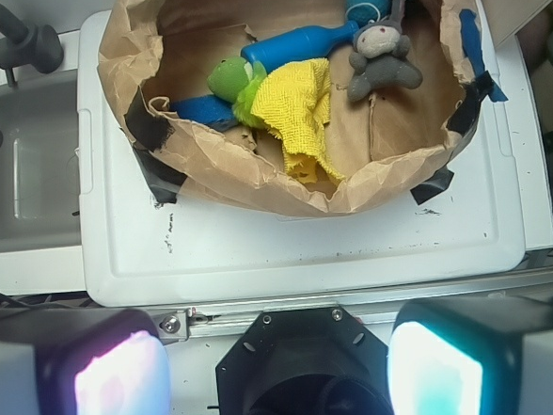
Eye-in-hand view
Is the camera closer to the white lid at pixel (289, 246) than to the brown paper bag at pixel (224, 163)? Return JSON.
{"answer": false}

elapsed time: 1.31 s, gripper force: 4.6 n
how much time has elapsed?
1.31 s

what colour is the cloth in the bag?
yellow

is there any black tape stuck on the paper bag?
yes, there are pieces of black tape on it.

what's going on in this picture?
an open brown paper bag holding soft toys, a yellow cloth and some blue items sits on a white surface, with gripper parts showing along the bottom.

